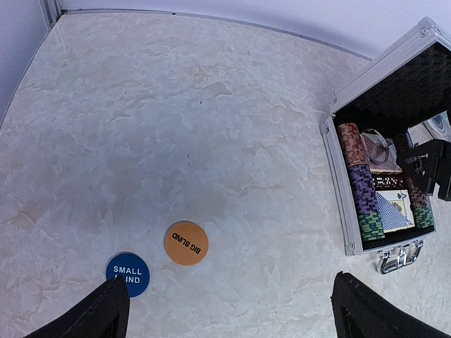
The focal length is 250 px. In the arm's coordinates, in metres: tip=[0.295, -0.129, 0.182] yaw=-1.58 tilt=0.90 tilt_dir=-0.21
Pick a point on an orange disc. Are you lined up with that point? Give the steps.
Orange disc: pixel (187, 239)
Going straight down, the gripper lands at: (190, 281)
Error right in the image: about -0.004 m
Error up in the image: about 0.046 m
Image right, in the arm's axes = (cos(yaw), sin(yaw)) = (cos(-1.58), sin(-1.58)) = (-0.009, -1.000)
Image up, in the arm's axes = (-sin(yaw), cos(yaw)) = (1.000, -0.009)
Move = error right * image right + error up * image up = -0.004 * (-0.009, -1.000) + 0.046 * (1.000, -0.009) = (0.046, 0.004) m
New position = tip + move = (0.295, -0.129) + (0.046, 0.004) = (0.341, -0.125) m
Length of the move = sqrt(0.046^2 + 0.004^2) = 0.046 m
Lined up (within 0.02 m)? 0.046 >= 0.02, so no
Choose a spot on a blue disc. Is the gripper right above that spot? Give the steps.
Blue disc: pixel (127, 265)
Going straight down, the gripper lands at: (190, 281)
Error right in the image: about -0.069 m
Error up in the image: about 0.013 m
Image right, in the arm's axes = (cos(yaw), sin(yaw)) = (cos(-1.58), sin(-1.58)) = (-0.009, -1.000)
Image up, in the arm's axes = (-sin(yaw), cos(yaw)) = (1.000, -0.009)
Move = error right * image right + error up * image up = -0.069 * (-0.009, -1.000) + 0.013 * (1.000, -0.009) = (0.014, 0.069) m
New position = tip + move = (0.295, -0.129) + (0.014, 0.069) = (0.309, -0.060) m
Length of the move = sqrt(0.014^2 + 0.069^2) = 0.070 m
Lined up (within 0.02 m)? 0.070 >= 0.02, so no
